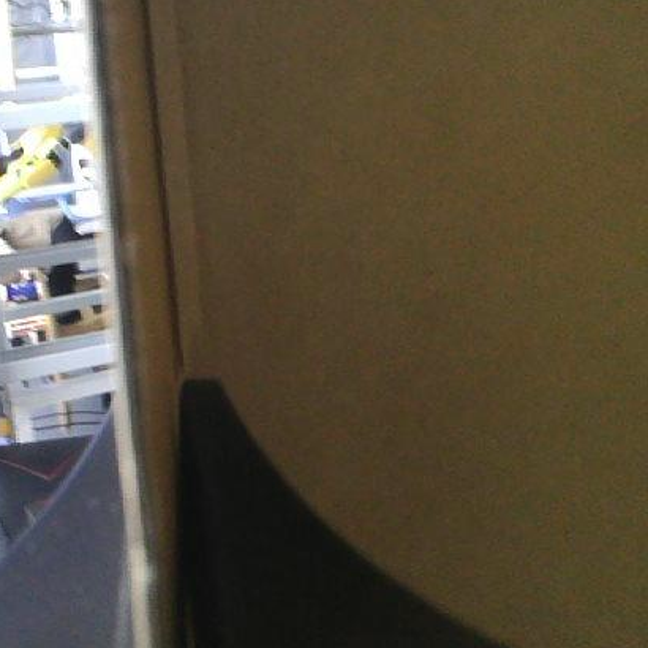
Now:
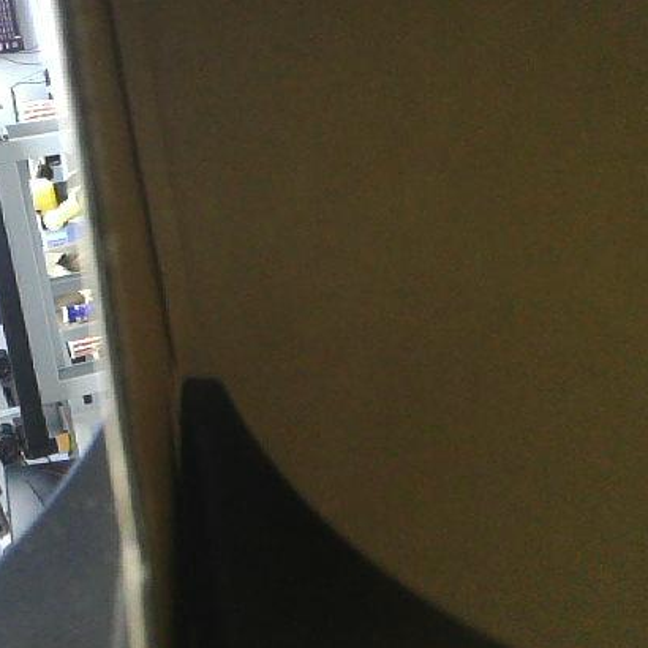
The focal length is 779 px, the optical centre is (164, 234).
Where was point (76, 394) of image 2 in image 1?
[16, 378]
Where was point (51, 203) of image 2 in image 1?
out of view
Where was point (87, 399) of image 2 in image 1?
[26, 383]
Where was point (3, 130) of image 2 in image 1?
out of view
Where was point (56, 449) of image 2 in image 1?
out of view
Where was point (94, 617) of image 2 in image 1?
on the gripper
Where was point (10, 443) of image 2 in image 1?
out of view
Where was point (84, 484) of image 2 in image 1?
on the gripper
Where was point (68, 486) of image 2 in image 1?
on the gripper
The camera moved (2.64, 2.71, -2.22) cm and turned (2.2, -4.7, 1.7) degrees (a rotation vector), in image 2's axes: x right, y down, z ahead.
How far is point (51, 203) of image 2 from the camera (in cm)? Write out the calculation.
Same point in image 1: out of view, so can't triangulate
Estimated depth ≈ 326.3 cm
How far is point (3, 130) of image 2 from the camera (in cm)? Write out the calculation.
Same point in image 1: out of view, so can't triangulate
Estimated depth ≈ 191.9 cm
